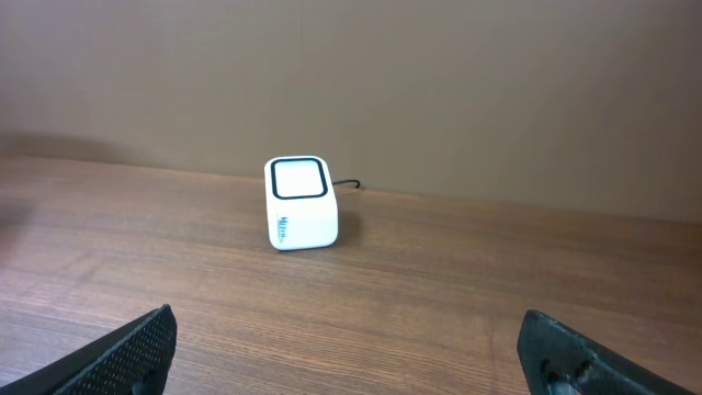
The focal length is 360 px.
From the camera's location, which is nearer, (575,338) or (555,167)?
(575,338)

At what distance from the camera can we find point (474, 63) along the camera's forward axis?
1.757ft

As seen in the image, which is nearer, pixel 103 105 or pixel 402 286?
pixel 402 286

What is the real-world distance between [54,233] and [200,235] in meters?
0.203

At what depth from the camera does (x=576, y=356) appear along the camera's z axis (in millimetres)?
72

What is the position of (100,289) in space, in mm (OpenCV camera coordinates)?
(-274, 103, 390)

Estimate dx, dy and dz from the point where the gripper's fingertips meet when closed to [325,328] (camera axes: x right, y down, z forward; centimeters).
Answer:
(-2.1, 9.4, 25.3)

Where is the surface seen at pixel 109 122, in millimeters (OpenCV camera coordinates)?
(-481, -150, 713)

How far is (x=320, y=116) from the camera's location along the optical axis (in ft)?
2.035

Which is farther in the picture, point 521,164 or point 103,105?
point 103,105

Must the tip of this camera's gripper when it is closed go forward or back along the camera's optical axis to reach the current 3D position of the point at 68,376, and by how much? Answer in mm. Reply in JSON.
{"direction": "back", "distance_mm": 35}

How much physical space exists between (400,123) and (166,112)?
446 mm

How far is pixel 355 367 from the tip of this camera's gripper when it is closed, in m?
0.240

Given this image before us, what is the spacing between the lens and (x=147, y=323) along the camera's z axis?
0.269ft

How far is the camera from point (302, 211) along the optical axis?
457 mm

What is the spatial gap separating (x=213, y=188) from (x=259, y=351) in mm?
397

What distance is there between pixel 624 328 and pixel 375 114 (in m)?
0.432

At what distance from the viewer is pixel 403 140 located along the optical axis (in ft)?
1.998

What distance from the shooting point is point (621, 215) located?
22.97 inches

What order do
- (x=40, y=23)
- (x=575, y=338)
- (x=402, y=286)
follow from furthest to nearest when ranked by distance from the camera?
(x=40, y=23) > (x=402, y=286) > (x=575, y=338)

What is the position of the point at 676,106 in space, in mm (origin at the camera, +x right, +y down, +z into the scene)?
(472, -129, 506)

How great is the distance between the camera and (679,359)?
325 mm

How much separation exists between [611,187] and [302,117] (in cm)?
52.6

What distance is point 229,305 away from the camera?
374 mm

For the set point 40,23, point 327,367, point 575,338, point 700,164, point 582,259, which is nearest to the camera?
point 575,338

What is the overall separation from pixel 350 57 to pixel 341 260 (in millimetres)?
325

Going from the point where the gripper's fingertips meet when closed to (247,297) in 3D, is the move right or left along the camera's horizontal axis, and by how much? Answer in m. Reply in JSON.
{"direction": "left", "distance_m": 0.108}
